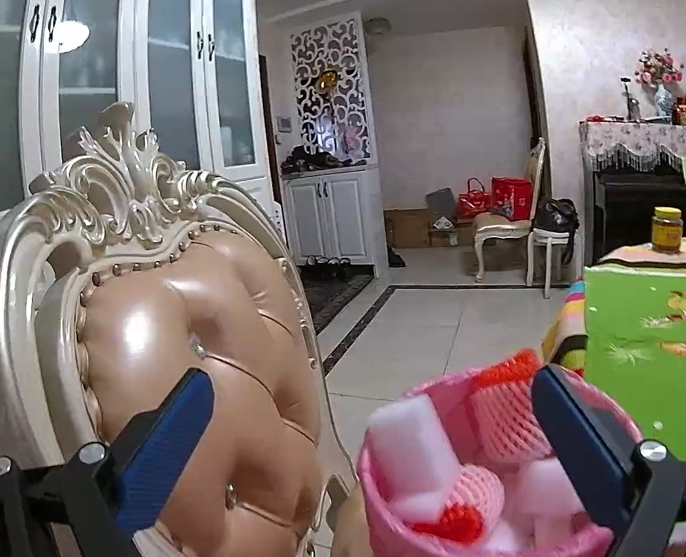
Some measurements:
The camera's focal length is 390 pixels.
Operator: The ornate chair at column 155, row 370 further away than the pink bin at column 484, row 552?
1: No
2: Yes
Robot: 2
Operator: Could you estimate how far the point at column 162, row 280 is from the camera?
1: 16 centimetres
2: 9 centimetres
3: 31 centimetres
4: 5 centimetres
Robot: 3
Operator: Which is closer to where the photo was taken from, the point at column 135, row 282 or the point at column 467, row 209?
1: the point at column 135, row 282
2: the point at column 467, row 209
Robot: 1
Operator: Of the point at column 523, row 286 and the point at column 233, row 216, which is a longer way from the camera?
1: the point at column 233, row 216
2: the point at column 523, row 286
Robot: 2
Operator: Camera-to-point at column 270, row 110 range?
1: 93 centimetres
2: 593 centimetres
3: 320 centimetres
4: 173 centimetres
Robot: 3
